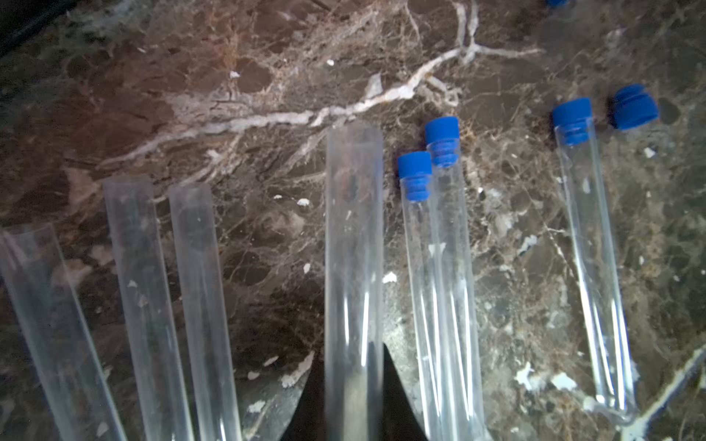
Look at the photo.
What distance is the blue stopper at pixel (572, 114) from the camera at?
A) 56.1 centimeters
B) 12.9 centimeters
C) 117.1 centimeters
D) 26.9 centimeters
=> B
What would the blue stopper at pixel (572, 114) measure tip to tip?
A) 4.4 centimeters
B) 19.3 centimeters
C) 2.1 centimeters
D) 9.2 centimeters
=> C
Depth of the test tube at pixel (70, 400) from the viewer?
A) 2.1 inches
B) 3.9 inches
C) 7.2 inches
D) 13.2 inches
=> B
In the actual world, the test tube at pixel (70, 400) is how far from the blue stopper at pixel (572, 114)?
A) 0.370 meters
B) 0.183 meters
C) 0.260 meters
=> C
